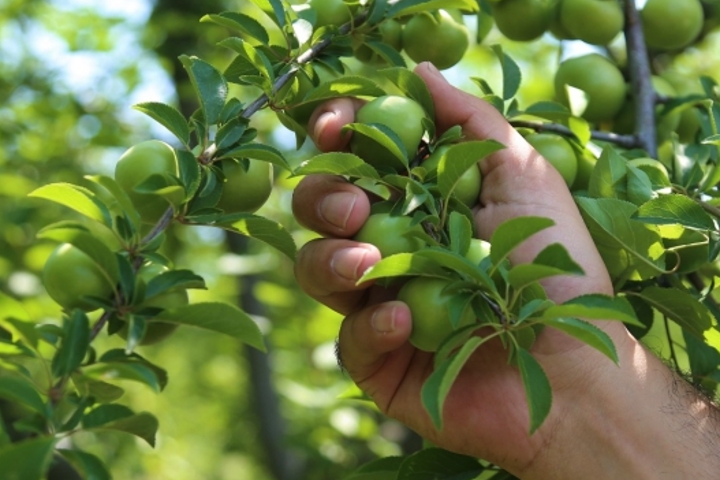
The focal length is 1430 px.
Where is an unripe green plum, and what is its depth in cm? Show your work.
Location: (142, 171)
Edge pixels: (145, 222), (148, 141)
Size in pixels = sqrt((148 - 145)**2 + (222 - 141)**2) = 81 px
Physical size ~ 3.2 cm
Depth = focal length * physical size / size in pixels = 1430 * 3.2 / 81 = 56.5 cm
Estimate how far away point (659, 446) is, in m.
0.625
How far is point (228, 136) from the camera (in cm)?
56.5
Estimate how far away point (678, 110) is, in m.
0.733
